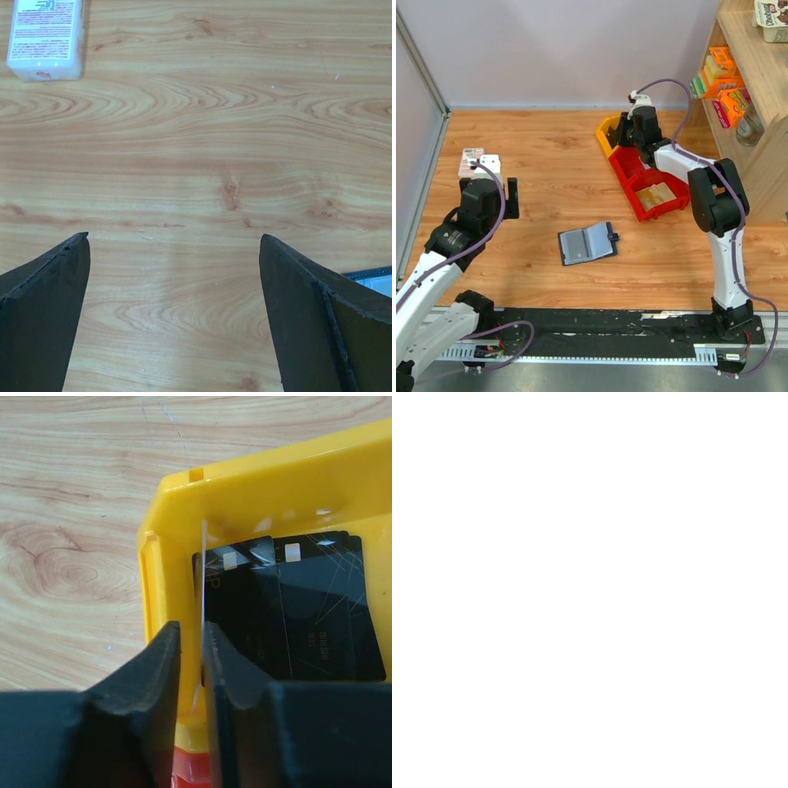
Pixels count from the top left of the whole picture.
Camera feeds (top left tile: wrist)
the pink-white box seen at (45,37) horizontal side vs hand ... Left
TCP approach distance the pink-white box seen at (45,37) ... 26.5 centimetres
